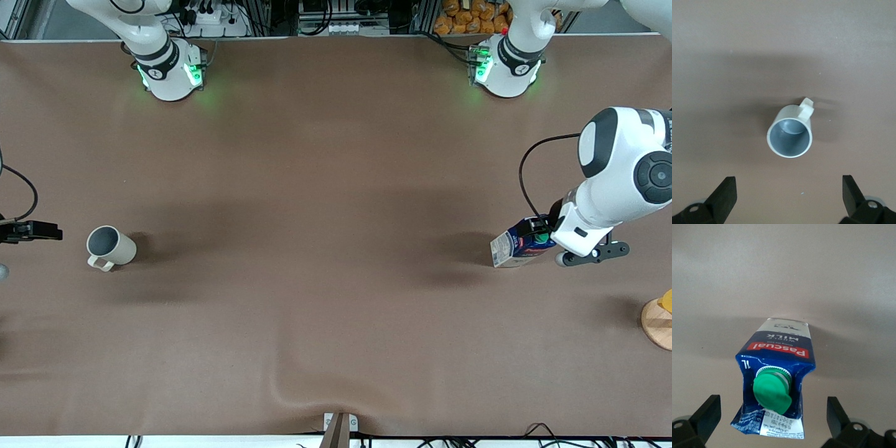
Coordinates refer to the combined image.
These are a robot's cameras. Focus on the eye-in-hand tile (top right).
Estimate the distance between the camera and the cup located at column 790, row 135. Report lengths in centimeters. 44 centimetres
